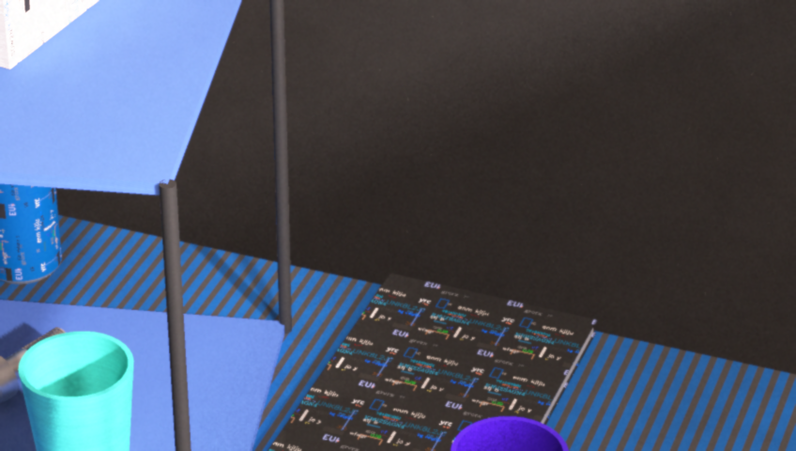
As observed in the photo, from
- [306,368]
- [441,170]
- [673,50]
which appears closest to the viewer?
[306,368]

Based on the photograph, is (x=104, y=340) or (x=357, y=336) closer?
(x=104, y=340)

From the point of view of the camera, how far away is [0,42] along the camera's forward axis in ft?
4.152

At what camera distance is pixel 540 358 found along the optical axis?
1569 millimetres

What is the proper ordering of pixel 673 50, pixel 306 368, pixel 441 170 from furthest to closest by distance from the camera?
pixel 441 170 > pixel 673 50 > pixel 306 368

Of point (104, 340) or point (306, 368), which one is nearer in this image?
point (104, 340)

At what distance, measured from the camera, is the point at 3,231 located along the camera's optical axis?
162.8cm

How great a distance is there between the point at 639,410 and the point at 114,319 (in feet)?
1.161

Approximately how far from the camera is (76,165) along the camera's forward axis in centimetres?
119.5

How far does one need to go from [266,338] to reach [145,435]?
124 mm

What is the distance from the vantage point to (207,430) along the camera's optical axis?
151.2 cm

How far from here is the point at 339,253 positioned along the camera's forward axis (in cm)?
206.1

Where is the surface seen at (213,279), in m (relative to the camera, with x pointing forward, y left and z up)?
(1.662, 0.127, -0.037)

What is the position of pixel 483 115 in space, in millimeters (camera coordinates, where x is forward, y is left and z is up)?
(1934, -69, 88)

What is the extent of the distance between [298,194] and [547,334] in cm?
49.8

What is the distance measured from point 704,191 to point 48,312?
558 mm

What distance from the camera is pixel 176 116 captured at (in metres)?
1.234

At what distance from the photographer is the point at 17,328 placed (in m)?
1.602

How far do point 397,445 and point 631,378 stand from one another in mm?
174

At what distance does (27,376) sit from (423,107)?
0.621 metres

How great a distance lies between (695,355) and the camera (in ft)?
5.220

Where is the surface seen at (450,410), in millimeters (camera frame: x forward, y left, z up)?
(1524, -33, -116)
